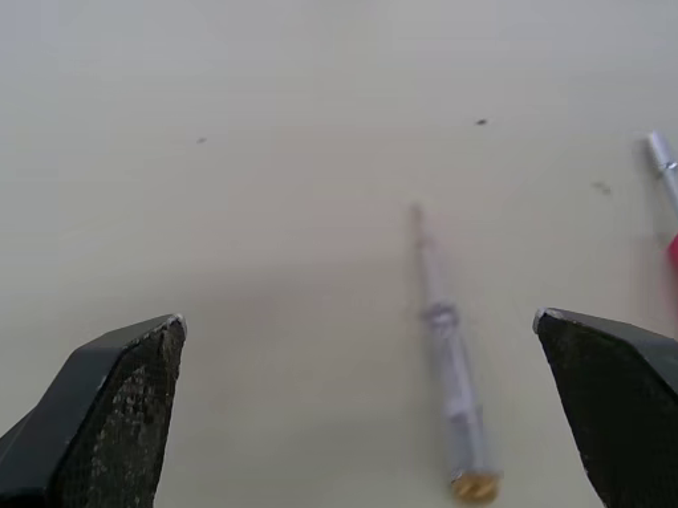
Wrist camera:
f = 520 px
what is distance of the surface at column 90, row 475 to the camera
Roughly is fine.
6 cm.

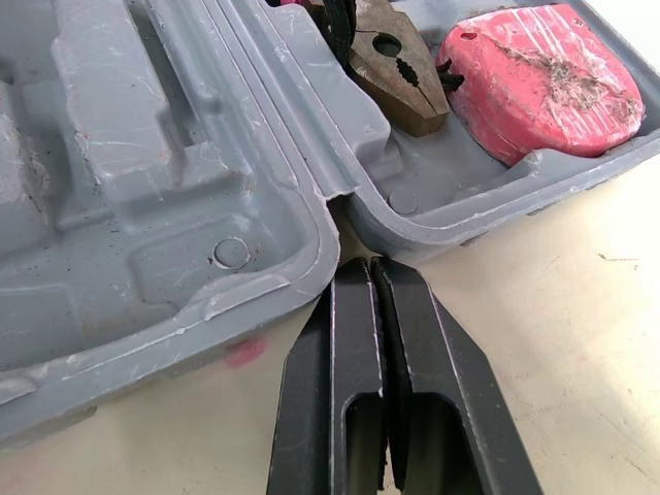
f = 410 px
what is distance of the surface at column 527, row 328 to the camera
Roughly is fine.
11 cm.

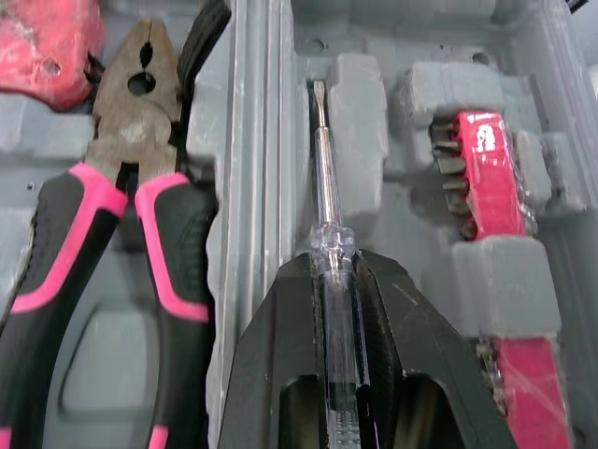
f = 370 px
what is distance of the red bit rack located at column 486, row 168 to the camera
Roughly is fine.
12 cm.

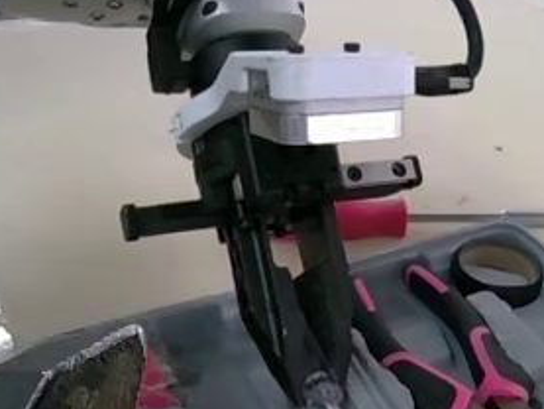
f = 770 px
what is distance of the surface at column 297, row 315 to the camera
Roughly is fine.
28 cm.

